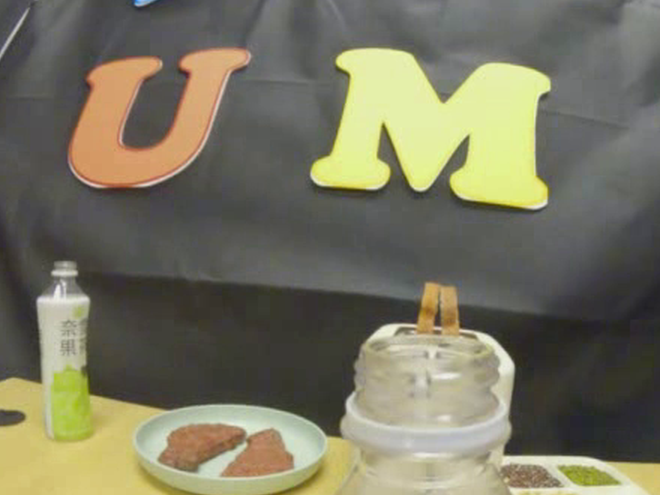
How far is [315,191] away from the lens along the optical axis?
2.228ft

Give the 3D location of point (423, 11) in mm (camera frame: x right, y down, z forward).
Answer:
(124, -474, 715)

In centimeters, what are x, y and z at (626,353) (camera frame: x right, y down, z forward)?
(41.4, 15.4, 57.2)

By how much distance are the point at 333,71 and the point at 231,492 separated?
66.4cm

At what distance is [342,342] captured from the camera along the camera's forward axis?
63.2 centimetres

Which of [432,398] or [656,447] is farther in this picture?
[656,447]

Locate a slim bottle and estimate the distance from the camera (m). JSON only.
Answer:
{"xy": [63, 351], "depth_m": 0.463}

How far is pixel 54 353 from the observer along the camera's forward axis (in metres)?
0.458

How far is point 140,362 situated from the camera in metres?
0.673

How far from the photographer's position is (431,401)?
0.303 ft

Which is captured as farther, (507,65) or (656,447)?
(507,65)

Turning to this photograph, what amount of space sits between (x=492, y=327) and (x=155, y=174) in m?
0.570

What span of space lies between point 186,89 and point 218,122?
0.361 ft

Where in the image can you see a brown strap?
[437,306]

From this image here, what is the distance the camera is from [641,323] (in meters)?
0.576

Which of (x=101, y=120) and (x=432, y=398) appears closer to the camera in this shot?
(x=432, y=398)

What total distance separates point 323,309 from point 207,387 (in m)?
0.212

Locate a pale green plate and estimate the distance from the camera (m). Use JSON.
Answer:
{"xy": [159, 465], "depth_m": 0.384}

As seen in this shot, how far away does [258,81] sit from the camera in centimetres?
72.9

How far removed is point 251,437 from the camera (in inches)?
19.82
